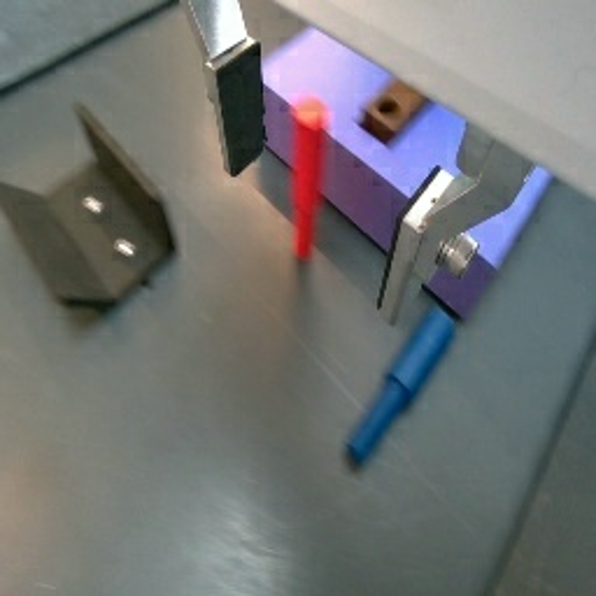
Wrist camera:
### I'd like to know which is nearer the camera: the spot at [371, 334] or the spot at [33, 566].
spot at [33, 566]

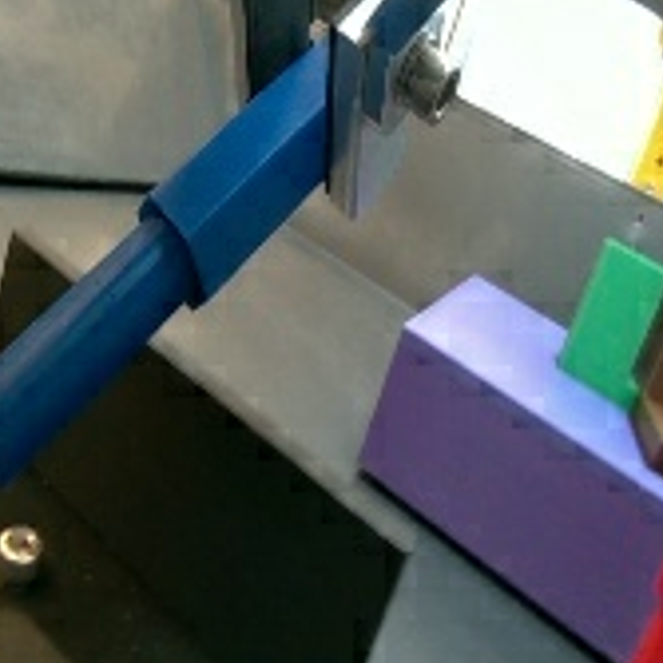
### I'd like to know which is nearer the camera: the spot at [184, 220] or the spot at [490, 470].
spot at [184, 220]

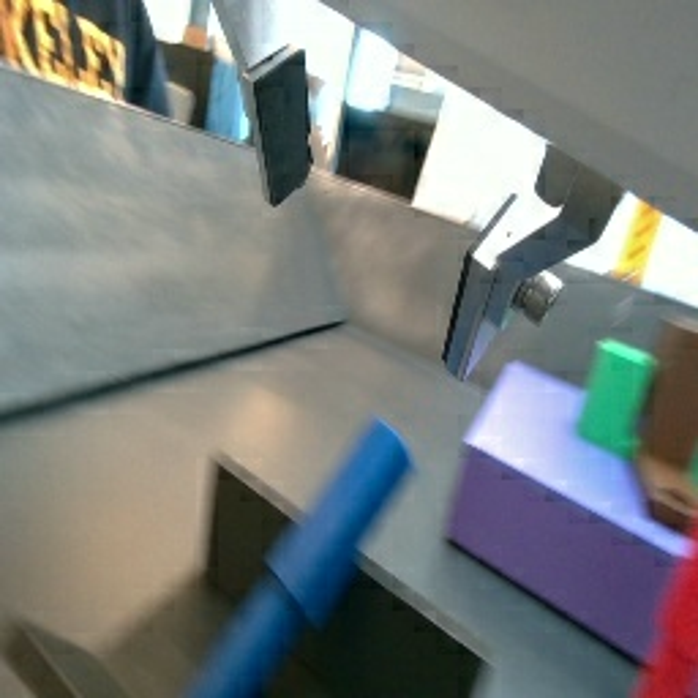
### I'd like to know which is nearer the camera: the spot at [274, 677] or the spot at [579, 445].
spot at [274, 677]

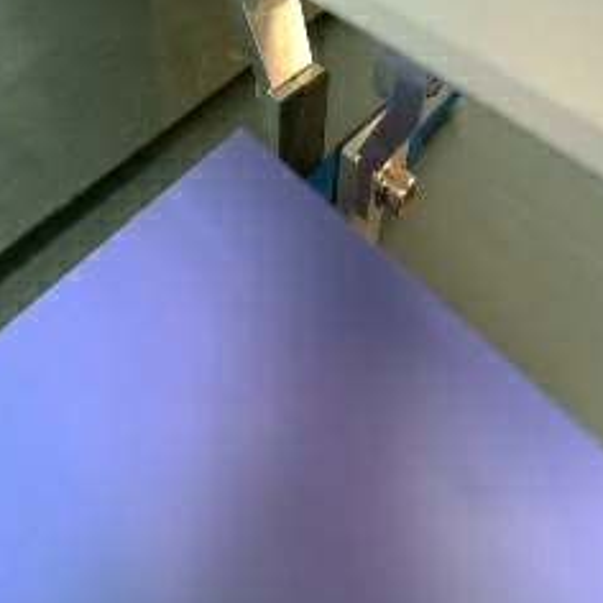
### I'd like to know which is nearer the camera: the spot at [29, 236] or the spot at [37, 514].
spot at [37, 514]

